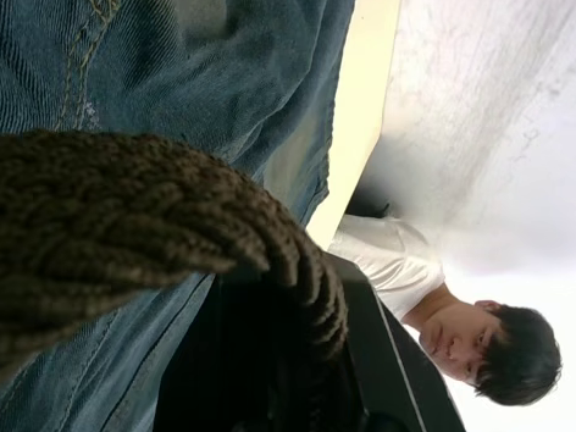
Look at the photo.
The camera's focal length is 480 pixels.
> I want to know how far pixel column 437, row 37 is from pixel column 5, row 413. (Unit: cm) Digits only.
69.7
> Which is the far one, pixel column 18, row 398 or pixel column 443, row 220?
pixel column 443, row 220
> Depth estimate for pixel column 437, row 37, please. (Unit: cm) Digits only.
69.2
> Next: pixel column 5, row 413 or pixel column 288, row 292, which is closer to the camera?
pixel column 288, row 292
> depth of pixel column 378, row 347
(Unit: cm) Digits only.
6.5
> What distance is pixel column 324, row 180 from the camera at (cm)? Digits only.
42.2
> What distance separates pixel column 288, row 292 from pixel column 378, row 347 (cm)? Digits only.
1.5
